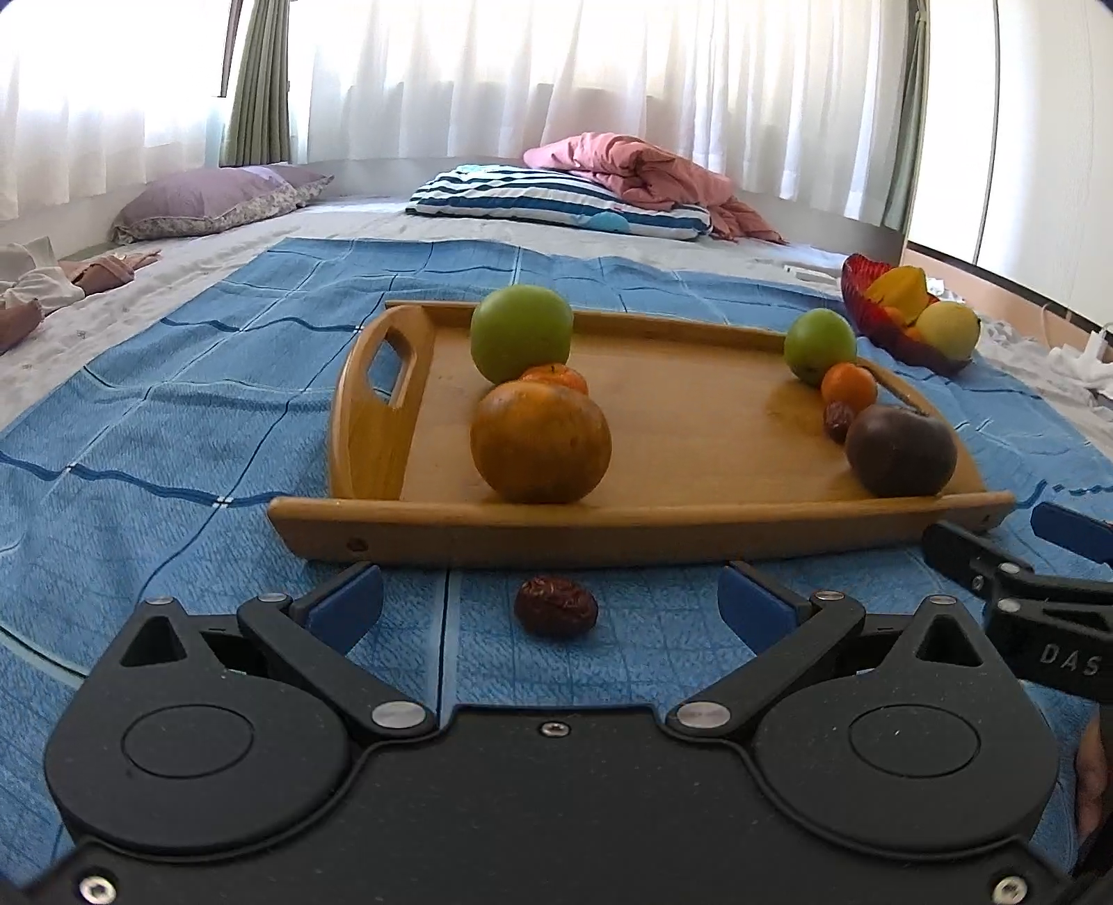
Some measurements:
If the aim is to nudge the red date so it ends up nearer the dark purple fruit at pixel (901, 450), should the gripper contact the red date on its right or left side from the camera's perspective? Left.
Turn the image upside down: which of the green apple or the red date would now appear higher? The red date.
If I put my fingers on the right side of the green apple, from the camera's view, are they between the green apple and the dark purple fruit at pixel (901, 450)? Yes.
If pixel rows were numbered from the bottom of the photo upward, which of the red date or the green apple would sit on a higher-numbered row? The green apple.
